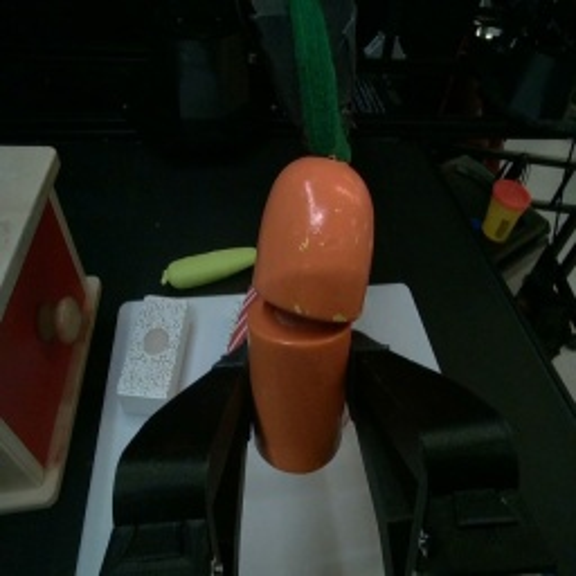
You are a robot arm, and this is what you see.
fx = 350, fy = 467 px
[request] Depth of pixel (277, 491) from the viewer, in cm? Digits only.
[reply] 24.7
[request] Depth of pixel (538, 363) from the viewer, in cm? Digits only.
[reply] 32.8
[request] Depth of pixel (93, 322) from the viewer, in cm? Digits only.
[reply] 29.9
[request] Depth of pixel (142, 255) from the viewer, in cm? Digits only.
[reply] 35.1
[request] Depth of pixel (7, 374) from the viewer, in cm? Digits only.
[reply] 19.6
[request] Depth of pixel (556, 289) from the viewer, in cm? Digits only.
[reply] 149.9
